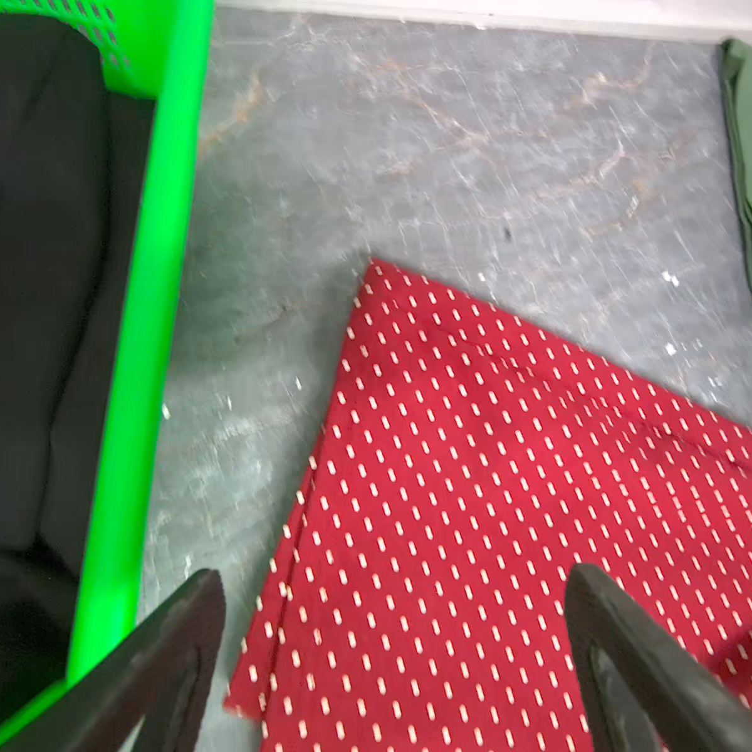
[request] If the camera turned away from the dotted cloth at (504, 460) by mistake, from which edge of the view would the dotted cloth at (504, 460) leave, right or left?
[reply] right
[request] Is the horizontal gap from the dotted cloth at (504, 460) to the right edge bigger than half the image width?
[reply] no
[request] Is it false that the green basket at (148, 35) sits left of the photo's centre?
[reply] no
